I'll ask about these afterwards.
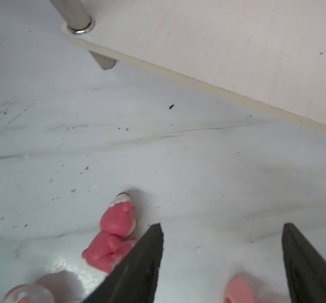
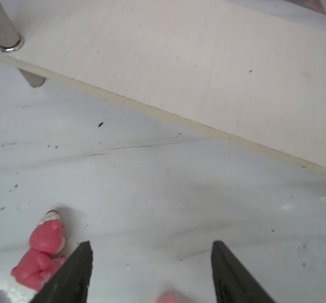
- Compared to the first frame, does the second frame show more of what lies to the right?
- Yes.
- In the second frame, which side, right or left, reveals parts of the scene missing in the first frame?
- Right.
